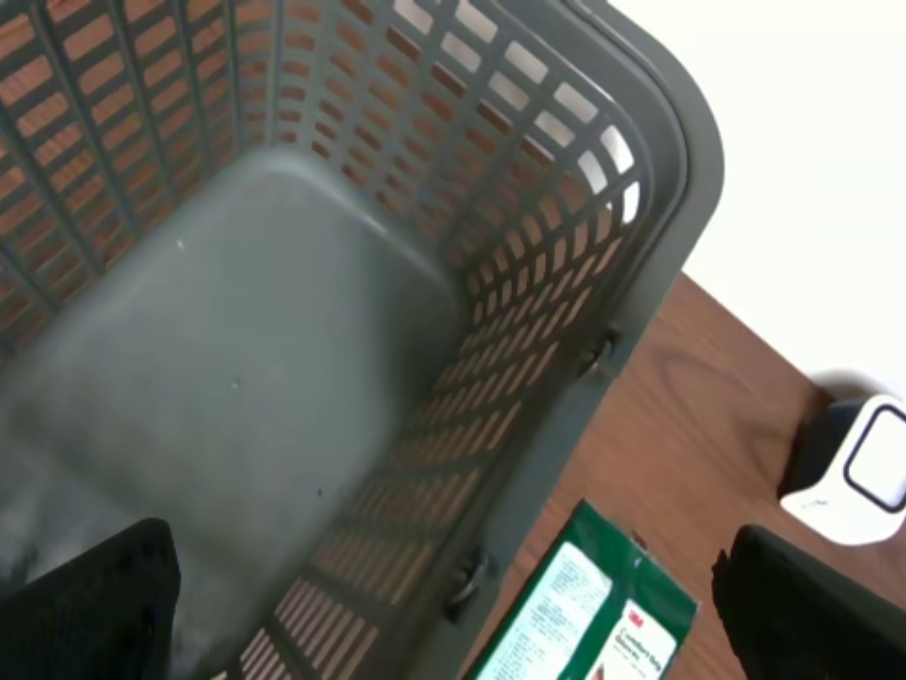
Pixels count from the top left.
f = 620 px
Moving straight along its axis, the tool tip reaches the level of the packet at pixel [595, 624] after 10.4 in.
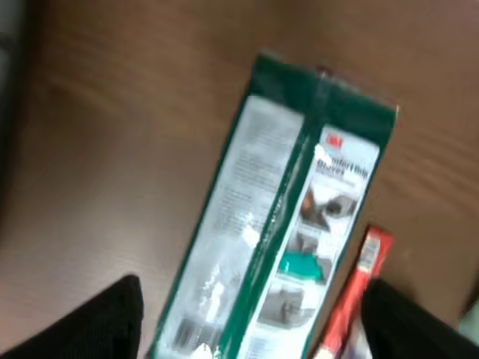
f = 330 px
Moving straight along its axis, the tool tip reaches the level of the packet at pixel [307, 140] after 7.7 in.
